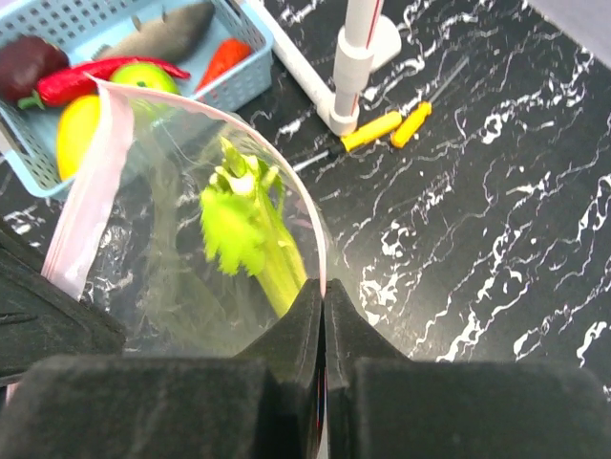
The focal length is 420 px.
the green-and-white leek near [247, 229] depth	179 mm
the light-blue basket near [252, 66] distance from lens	458 mm
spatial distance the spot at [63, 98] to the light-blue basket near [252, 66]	212 mm
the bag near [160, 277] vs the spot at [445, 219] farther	the spot at [445, 219]
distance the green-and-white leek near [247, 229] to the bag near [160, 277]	45 mm
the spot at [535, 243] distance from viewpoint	477 mm
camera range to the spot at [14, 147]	436 mm
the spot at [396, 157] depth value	504 mm
